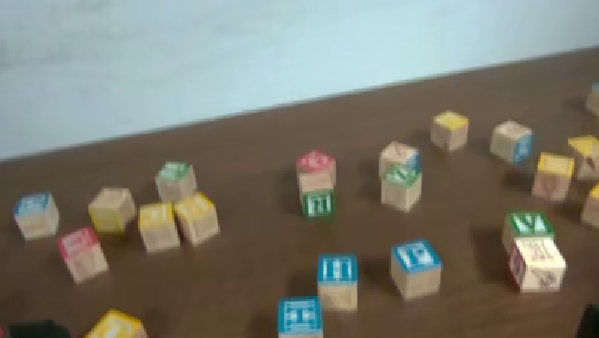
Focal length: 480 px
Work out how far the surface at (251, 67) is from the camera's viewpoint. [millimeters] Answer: 641
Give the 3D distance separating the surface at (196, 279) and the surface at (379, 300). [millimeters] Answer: 158
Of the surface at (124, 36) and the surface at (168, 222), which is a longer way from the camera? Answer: surface at (124, 36)
